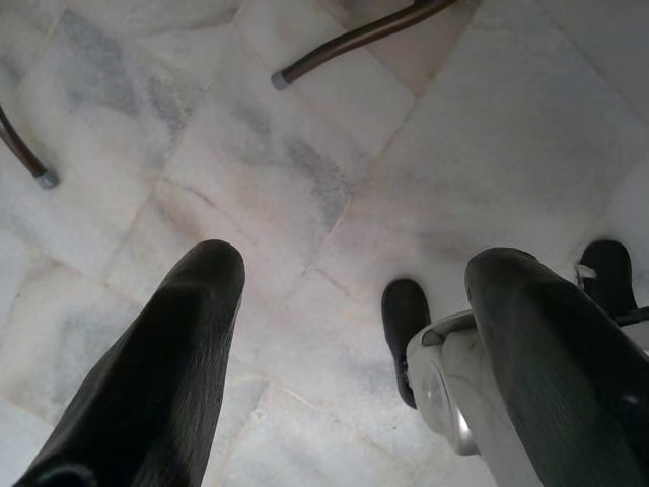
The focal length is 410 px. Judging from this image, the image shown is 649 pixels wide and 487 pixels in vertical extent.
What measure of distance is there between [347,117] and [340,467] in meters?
0.531

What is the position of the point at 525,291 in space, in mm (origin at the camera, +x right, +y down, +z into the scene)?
(38, 9, 78)

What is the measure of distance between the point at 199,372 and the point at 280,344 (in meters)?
0.583

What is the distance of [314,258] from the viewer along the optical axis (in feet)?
2.053

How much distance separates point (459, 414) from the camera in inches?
10.31

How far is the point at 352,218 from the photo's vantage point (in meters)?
0.620

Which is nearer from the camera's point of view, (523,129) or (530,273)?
(530,273)

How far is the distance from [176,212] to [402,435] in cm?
48.4

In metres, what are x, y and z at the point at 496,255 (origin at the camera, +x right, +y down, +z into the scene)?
(0.041, 0.003, 0.099)

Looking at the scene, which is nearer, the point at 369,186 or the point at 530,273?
the point at 530,273

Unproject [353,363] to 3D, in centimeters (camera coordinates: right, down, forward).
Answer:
(3.9, 18.1, 62.6)

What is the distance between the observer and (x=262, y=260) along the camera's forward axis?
0.631 meters

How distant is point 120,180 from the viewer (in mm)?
642

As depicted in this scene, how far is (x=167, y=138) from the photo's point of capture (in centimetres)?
63.5

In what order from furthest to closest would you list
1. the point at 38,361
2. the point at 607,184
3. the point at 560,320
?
1. the point at 38,361
2. the point at 607,184
3. the point at 560,320

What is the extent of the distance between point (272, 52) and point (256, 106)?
0.276 ft

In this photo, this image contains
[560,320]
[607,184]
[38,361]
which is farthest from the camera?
[38,361]

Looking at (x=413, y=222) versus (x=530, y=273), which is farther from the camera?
(x=413, y=222)

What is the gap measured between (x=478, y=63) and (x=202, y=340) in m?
0.652

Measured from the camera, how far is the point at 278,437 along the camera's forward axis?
63.6 centimetres

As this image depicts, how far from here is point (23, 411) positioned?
66.7 cm

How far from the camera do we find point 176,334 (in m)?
0.064

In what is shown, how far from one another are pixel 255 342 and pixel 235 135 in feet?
1.040
